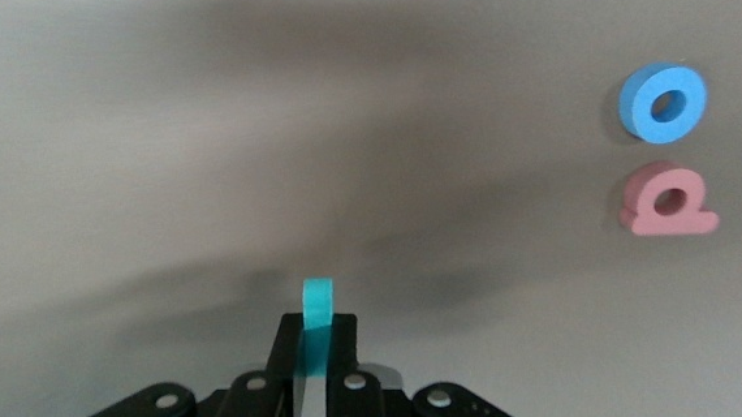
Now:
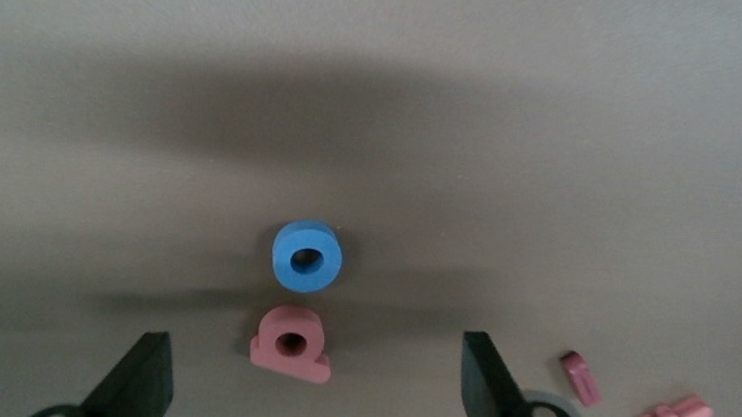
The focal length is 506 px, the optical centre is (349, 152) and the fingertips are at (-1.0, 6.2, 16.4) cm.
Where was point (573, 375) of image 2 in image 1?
out of view
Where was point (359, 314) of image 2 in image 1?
[732, 145]
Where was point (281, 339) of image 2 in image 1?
[659, 199]
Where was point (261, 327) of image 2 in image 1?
[628, 197]
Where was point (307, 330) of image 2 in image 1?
[683, 180]
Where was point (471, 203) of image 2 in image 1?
out of view
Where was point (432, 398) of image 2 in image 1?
out of view
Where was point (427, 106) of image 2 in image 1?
out of view
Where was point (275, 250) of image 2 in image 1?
[630, 109]
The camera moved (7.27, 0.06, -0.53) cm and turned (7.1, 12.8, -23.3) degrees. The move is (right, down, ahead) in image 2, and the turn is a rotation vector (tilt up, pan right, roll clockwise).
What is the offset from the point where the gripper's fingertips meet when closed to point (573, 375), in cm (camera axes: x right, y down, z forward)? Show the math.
Same point in image 1: out of view, so can't triangulate
Depth: about 21.8 cm
Right of the camera: about 9.8 cm
Down from the camera: about 9.7 cm
Offset = (right, down, depth) - fingertips = (9.8, 9.7, 21.8) - (-1.0, 6.2, 16.4) = (10.8, 3.5, 5.4) cm
Is that point where the fingertips would close? no
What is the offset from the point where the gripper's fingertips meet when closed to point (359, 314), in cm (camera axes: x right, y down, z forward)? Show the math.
Same point in image 1: (732, 145)
Lens distortion: small
Without the rotation = (732, 145) rotated by (-7.1, -12.8, 23.3) degrees = (550, 319)
Disparity in x = 550 - 359 = 191 px
Pixels from centre = 550 - 349 = 201 px
Depth = (focal length * move right - pixels from centre * move ahead) / disparity = (506 * 7.27 - 201 * (-0.53)) / 191 = (3678.62 - (-106.53)) / 191 = 3785.15 / 191 = 19.8 cm
Right of the camera = (x - centre x) * depth / focal length = (359 - 349) * 19.8 / 506 = 0.4 cm
Down from the camera = (y - centre y) * depth / focal length = (314 - 152) * 19.8 / 506 = 6.3 cm
Offset = (right, down, depth) - fingertips = (0.4, 6.3, 19.8) - (-1.0, 6.2, 16.4) = (1.4, 0.1, 3.4) cm
Is that point where the fingertips would close? no
